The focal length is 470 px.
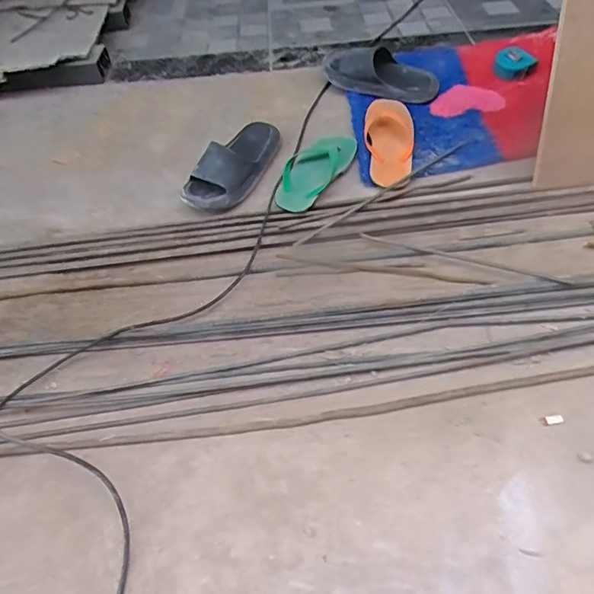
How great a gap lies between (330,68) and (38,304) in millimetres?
829

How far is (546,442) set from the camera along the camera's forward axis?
598 millimetres

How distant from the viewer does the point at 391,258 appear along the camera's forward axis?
82.1 centimetres

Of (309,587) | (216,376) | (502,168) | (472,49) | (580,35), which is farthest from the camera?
(472,49)

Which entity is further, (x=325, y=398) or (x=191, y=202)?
(x=191, y=202)

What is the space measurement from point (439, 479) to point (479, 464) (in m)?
0.055

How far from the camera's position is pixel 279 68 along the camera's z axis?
1.241m

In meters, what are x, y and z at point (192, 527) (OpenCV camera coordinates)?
(-0.127, 0.279, 0.563)

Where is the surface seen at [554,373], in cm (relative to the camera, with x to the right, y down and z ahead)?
(36.3, 10.8, 65.5)

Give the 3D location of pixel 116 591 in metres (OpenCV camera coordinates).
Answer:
(-0.205, 0.333, 0.527)

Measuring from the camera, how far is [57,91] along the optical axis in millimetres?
1327

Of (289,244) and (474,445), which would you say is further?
(289,244)

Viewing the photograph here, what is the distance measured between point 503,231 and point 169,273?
615mm

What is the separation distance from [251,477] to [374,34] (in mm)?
1264

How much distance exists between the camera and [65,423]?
0.668 metres

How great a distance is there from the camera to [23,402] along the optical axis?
690 mm

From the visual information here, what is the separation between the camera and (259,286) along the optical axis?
2.626 ft

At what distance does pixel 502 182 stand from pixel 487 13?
80.9cm

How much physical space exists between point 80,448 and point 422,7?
1.529 m

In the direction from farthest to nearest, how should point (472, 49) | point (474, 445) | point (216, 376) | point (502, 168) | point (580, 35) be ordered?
point (472, 49), point (502, 168), point (580, 35), point (216, 376), point (474, 445)

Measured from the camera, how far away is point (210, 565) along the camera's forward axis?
0.535 meters

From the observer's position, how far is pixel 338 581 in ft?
1.700

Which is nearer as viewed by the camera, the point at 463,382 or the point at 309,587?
the point at 309,587
